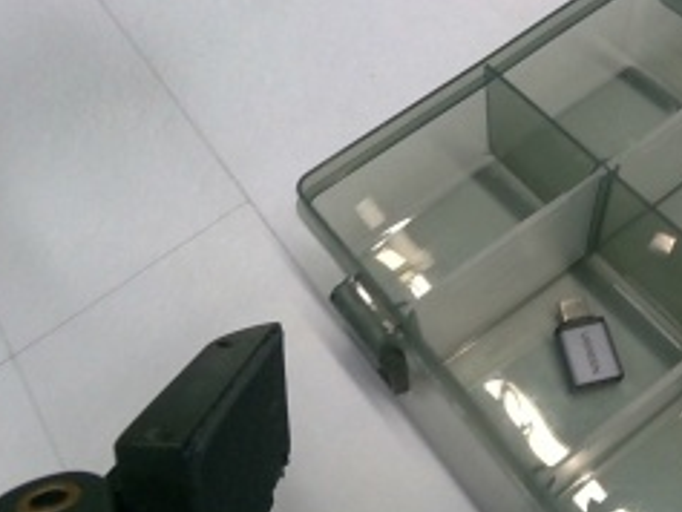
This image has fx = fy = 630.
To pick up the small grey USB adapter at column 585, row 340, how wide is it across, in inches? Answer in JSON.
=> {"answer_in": 0.6}
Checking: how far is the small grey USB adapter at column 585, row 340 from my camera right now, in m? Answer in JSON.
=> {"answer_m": 0.176}
